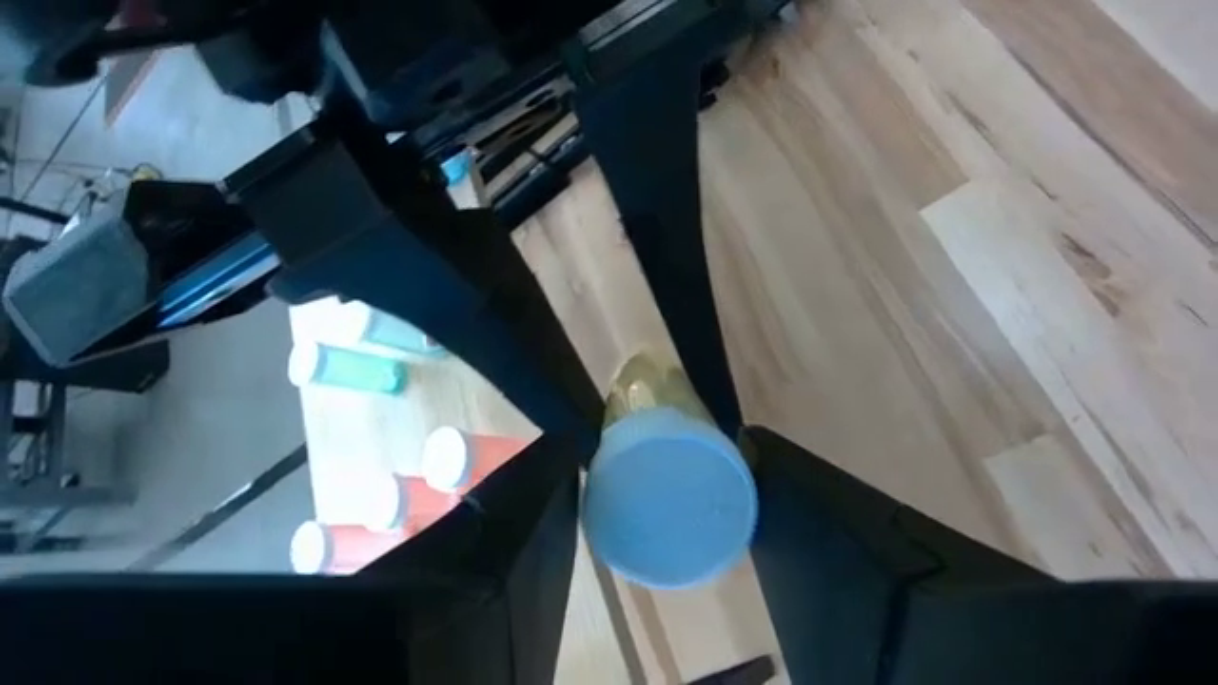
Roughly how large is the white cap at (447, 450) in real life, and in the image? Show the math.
Real size ~ 2.7 cm
Endpoints: (447, 427), (447, 491)
Apparent size = 491 - 427 = 64 px
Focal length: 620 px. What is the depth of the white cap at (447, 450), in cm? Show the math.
Distance from the camera = focal length * real size / apparent size = 620 * 2.7 / 64 = 26.2 cm
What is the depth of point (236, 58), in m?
0.099
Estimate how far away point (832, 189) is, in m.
0.404
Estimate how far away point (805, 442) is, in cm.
38.2
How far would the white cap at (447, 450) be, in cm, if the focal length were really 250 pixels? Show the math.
Distance from the camera = focal length * real size / apparent size = 250 * 2.7 / 64 = 10.5 cm
